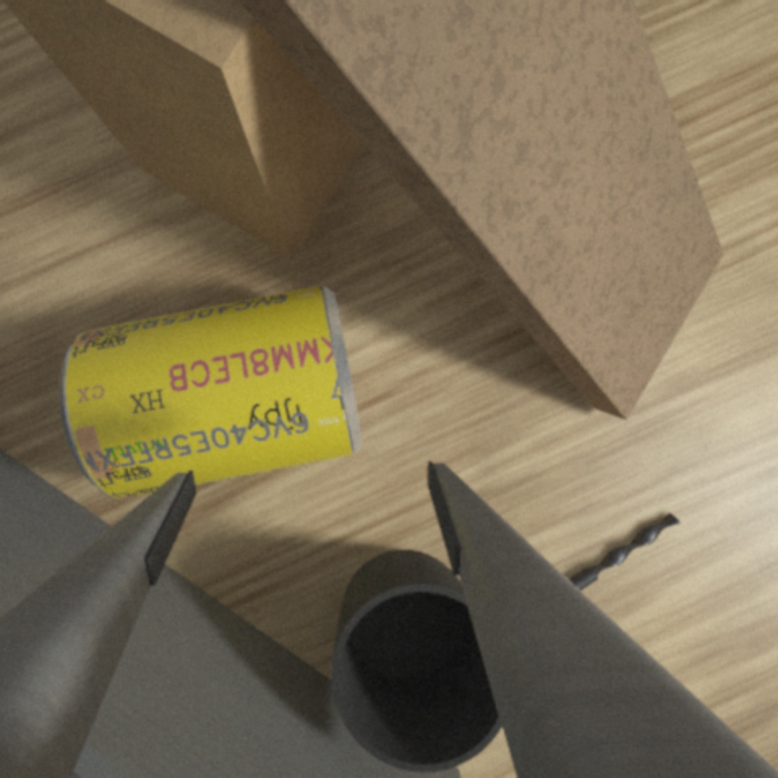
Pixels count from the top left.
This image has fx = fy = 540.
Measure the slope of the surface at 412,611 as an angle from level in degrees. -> 0
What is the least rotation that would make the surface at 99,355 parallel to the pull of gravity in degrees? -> 57
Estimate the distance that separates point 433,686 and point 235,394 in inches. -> 6.4
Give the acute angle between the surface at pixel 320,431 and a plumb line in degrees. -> 48
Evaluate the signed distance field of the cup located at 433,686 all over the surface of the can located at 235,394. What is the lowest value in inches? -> 2.0
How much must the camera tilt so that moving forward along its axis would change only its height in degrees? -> 5
